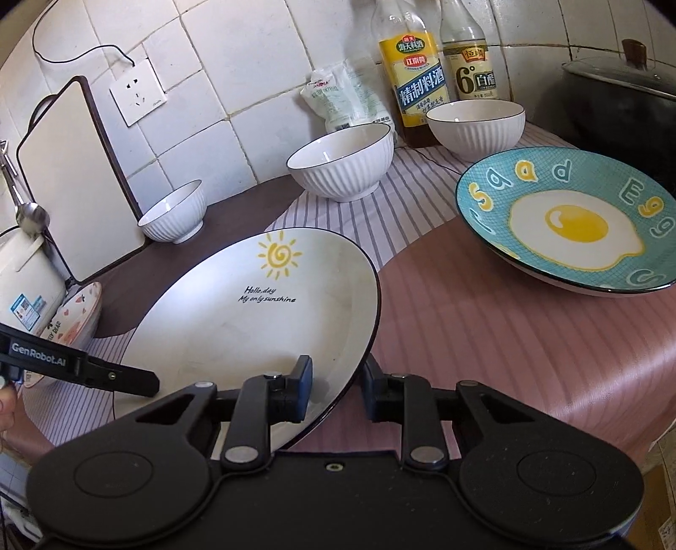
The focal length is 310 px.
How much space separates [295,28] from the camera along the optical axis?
324mm

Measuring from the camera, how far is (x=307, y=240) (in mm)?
235

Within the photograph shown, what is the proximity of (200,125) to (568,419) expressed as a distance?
0.550 meters

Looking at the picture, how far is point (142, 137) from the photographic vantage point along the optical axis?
41.0 cm

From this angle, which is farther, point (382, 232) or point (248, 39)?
point (248, 39)

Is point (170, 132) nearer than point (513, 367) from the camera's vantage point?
No

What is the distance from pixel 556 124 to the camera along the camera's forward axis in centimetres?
39.5

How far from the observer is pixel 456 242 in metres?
0.219

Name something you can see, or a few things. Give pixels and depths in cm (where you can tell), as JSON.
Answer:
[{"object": "bag", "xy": [347, 95], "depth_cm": 37.1}, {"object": "teal egg plate", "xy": [566, 220], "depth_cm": 18.8}, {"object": "rice cooker", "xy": [25, 288]}, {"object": "white cutting board", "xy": [63, 181]}, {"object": "dark lidded pot", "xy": [621, 97]}]

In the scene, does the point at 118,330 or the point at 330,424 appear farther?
the point at 118,330

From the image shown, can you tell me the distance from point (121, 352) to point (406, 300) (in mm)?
282

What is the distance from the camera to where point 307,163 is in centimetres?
33.5

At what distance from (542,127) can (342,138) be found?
0.378 m

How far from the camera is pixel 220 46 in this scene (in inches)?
13.02

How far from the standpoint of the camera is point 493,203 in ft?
0.726

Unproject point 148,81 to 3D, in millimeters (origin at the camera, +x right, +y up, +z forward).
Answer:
(-291, 334, 343)

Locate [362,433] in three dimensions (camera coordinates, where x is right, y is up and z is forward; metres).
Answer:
(0.014, -0.067, 0.141)

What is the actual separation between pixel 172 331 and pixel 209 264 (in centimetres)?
6.7
